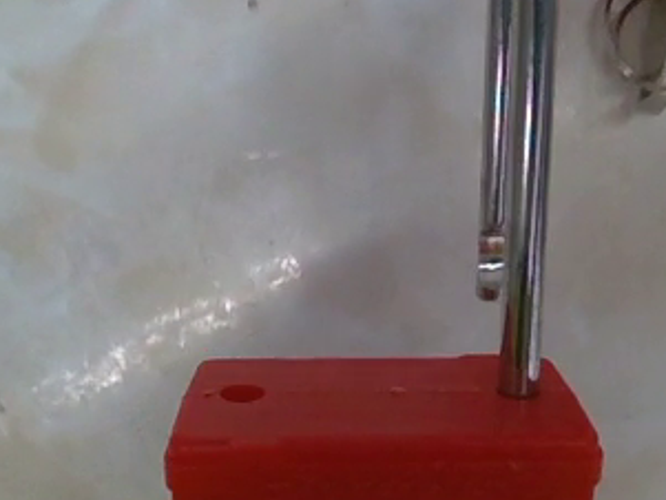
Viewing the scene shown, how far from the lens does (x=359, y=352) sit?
151mm

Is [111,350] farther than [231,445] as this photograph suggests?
Yes

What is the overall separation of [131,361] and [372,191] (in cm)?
5.1

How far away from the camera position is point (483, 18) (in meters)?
0.14

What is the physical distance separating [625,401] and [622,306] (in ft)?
0.06

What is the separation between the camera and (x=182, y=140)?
0.491 ft

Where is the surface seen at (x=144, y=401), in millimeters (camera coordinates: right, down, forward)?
(-33, 26, 154)

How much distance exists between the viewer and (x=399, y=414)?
7.9 cm

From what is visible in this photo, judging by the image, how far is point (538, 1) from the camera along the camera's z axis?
0.07 m

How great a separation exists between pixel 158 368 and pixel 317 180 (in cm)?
4.3

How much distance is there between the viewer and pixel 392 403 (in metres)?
0.08

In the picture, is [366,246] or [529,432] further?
[366,246]

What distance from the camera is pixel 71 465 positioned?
0.15 metres

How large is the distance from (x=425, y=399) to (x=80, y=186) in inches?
3.55

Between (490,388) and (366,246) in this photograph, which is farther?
(366,246)

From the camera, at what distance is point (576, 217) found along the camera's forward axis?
0.15m

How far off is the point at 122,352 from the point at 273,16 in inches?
2.49

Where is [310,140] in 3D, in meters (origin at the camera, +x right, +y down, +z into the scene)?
(-0.004, -0.019, 0.149)

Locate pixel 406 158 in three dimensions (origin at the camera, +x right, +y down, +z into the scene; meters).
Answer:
(0.013, -0.016, 0.148)

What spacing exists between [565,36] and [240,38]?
0.06 metres

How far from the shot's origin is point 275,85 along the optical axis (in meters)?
0.15
